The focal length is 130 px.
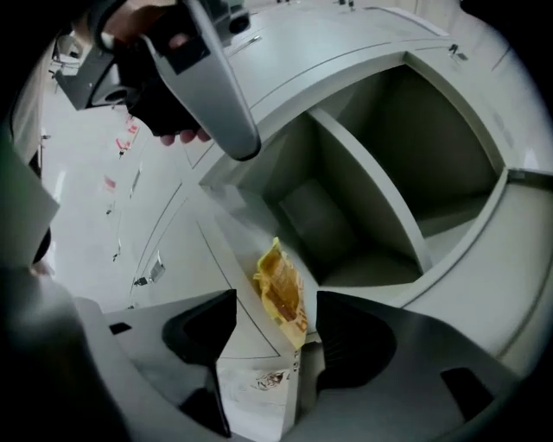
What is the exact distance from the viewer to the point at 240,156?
0.080m

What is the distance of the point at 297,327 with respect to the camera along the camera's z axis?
0.376ft

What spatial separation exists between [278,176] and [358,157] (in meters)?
0.227

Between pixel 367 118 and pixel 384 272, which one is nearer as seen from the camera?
pixel 384 272

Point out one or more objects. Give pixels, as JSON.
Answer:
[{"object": "packet", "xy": [282, 292]}]

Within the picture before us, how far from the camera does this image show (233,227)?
18.3 cm

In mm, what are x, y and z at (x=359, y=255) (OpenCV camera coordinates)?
(259, 100, 367)

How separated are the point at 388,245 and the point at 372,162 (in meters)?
0.204

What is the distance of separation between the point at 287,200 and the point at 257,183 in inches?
9.47

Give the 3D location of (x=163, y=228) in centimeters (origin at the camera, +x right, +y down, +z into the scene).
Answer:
(-20.9, 0.9, 19.7)

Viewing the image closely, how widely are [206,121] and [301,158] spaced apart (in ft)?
0.989

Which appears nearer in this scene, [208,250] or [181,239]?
[208,250]

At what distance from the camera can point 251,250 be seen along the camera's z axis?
0.184 meters

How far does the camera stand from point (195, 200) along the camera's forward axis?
0.537 feet

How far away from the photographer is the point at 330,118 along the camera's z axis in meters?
0.150

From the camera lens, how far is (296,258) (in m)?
0.331

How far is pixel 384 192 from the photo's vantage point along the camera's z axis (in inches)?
5.33
